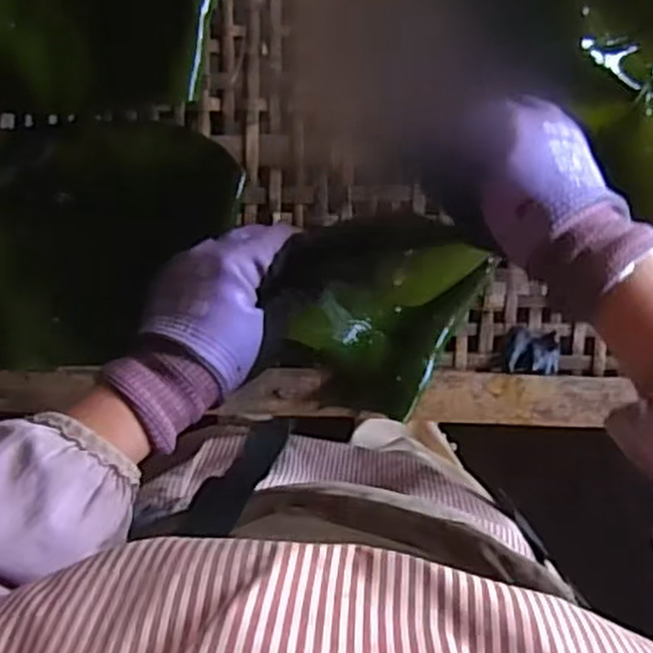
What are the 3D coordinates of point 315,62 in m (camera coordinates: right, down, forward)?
(-0.009, -0.193, 0.565)

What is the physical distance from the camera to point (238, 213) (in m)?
0.575

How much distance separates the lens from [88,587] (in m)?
0.250

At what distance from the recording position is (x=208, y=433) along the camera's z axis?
0.711 meters

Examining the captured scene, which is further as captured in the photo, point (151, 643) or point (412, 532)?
point (412, 532)

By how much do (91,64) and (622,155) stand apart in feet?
1.247

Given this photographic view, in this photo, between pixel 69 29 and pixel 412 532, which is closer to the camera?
pixel 412 532

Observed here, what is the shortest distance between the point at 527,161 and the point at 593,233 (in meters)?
0.046

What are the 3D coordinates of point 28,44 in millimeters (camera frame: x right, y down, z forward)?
(-214, -203, 549)

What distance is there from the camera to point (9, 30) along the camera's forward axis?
0.546m

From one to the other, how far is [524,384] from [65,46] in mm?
420

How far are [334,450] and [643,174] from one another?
383 millimetres

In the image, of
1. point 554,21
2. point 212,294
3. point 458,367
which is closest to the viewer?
point 212,294

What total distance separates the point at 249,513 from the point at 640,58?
1.332ft

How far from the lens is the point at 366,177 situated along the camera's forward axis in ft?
1.882

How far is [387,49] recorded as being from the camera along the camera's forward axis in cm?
56.0

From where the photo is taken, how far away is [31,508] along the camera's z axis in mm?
335

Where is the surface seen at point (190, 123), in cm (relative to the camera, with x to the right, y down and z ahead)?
(-10.1, -15.0, 57.1)

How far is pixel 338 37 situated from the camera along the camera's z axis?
56.1 centimetres

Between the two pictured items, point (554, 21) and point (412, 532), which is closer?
point (412, 532)

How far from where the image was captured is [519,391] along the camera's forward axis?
0.599m

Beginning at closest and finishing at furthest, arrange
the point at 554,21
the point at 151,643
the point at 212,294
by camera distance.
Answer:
the point at 151,643 → the point at 212,294 → the point at 554,21

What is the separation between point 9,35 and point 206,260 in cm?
27.8
